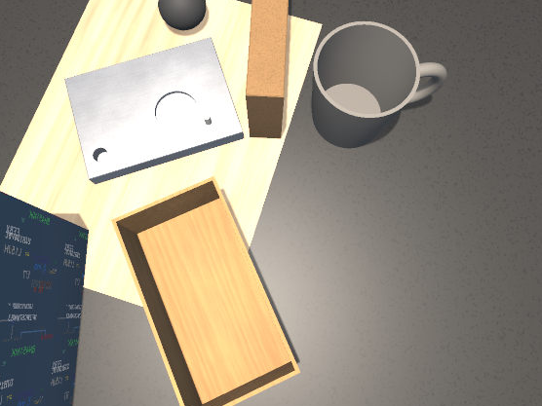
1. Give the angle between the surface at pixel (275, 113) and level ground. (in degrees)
90°
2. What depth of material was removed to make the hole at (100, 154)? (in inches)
0.4 inches
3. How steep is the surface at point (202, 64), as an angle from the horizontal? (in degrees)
0°
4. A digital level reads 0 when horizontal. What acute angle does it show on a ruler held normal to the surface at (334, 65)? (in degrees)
5°
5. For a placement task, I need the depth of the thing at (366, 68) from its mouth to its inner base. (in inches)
3.1 inches
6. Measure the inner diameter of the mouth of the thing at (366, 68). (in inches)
2.6 inches
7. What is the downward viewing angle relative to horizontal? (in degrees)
78°
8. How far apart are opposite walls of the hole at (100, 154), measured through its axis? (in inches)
0.5 inches
